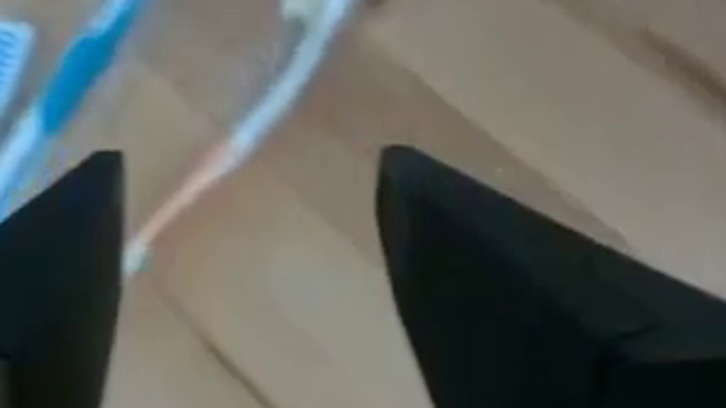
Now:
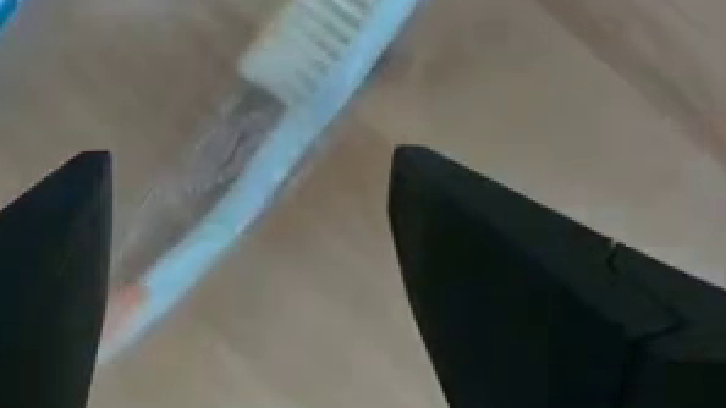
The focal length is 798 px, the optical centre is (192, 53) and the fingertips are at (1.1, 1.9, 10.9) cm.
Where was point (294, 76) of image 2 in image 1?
[310, 8]
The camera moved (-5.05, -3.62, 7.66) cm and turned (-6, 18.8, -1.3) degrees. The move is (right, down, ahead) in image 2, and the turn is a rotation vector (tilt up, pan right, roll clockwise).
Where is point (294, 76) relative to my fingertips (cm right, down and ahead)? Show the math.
Match in image 1: (310, 8)
Lens distortion: small
Corrected for the turn = (310, 8) rotated by (6, -18.8, 1.3) degrees = (47, -78)
Disparity in x = 47 − 294 = -247 px
Pixels from centre = 47 − 192 = -145 px
Depth = (focal length × move right − pixels from centre × move ahead) ÷ disparity = (798 × (-5.05) − (-145) × 7.66) ÷ (-247) = (-4029.9 − (-1110.7)) ÷ (-247) = -2919.2 ÷ (-247) = 11.8 cm
Right of the camera = (x − centre x) × depth ÷ focal length = (294 − 192) × 11.8 ÷ 798 = 1.5 cm
Down from the camera = (y − centre y) × depth ÷ focal length = (76 − 53) × 11.8 ÷ 798 = 0.3 cm
Offset = (right, down, depth) − fingertips = (1.5, 0.3, 11.8) − (1.1, 1.9, 10.9) = (0.4, -1.6, 0.9) cm
Between the fingers? maybe
